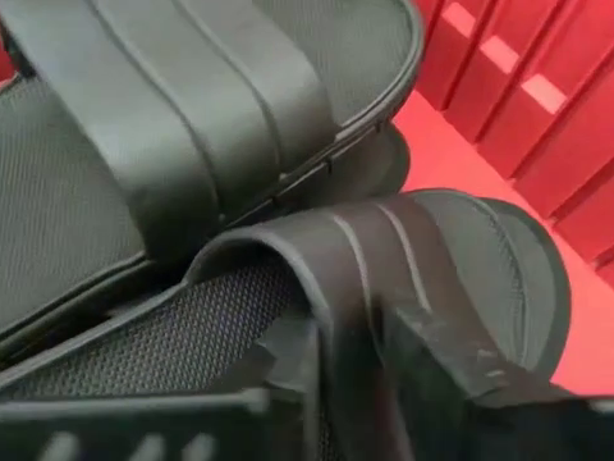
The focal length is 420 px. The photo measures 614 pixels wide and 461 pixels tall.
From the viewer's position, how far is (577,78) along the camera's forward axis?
0.611 ft

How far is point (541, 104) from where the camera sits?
206 mm

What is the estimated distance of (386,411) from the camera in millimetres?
103

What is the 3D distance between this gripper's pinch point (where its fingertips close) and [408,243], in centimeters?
2.2

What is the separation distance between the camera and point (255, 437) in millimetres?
36

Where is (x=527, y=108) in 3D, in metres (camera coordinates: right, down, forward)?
(0.115, -0.064, 0.213)

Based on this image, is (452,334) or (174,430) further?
(452,334)

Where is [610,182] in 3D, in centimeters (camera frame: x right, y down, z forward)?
(14.4, -2.3, 19.1)

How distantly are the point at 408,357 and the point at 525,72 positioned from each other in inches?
7.42

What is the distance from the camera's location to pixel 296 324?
8.4 cm

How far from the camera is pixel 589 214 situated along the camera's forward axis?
8.17 inches

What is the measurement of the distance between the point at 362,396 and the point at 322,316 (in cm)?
2.2

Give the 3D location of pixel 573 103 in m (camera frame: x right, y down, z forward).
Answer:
(0.126, -0.060, 0.191)

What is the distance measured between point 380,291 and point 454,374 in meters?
0.04

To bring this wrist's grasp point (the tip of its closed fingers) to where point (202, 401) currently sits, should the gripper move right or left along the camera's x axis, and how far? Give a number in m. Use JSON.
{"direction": "left", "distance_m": 0.022}

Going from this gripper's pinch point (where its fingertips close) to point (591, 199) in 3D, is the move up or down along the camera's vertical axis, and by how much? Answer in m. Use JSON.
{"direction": "up", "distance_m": 0.036}

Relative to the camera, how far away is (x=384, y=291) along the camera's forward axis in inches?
3.94

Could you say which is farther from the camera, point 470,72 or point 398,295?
point 470,72

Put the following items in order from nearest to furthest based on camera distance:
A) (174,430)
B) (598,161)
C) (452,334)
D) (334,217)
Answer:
(174,430)
(452,334)
(334,217)
(598,161)

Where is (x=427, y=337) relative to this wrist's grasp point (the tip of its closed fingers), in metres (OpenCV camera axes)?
(0.010, 0.000, -0.032)

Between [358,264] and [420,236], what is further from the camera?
[420,236]

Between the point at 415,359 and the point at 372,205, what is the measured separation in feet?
0.15

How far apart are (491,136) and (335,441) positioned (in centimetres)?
20.6

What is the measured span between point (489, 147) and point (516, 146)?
0.062 ft

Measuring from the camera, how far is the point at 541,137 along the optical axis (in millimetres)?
211

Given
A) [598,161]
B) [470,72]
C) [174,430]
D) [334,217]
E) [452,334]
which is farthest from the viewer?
[470,72]

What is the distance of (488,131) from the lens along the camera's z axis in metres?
0.24
